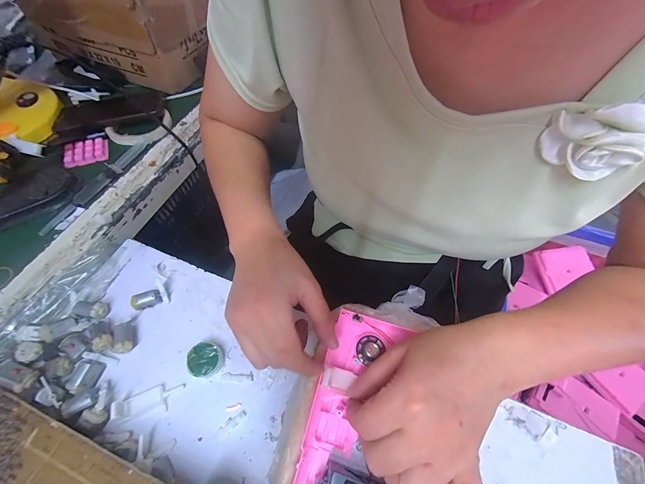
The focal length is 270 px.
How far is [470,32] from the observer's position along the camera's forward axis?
16.8cm

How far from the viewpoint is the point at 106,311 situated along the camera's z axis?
0.995 feet

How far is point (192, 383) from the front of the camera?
27.7cm

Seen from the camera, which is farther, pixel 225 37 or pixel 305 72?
pixel 225 37

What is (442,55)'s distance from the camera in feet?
0.583

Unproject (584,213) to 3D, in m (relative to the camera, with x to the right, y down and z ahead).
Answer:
(0.200, -0.021, 0.209)

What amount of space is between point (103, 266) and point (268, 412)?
0.848 feet

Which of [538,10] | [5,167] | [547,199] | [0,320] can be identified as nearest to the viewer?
[538,10]

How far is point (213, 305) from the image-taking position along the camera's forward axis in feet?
1.046

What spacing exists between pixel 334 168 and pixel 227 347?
0.717ft

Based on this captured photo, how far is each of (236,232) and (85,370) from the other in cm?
19.5

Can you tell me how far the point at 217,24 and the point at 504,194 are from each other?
0.290 m

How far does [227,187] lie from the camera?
0.971 feet

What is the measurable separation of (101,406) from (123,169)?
315mm

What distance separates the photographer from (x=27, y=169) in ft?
1.325

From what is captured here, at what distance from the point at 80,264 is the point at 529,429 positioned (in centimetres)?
51.2

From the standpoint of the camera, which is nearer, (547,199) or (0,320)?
(547,199)

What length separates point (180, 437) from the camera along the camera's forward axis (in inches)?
10.02

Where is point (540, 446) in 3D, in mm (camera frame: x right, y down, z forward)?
(206, 194, 259)

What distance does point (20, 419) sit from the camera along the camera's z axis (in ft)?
0.751

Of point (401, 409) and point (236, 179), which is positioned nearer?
point (401, 409)

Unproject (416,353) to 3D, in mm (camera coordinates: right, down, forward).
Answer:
(69, 82, 202)

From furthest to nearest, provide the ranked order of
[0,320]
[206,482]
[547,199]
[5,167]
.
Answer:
[5,167], [0,320], [206,482], [547,199]
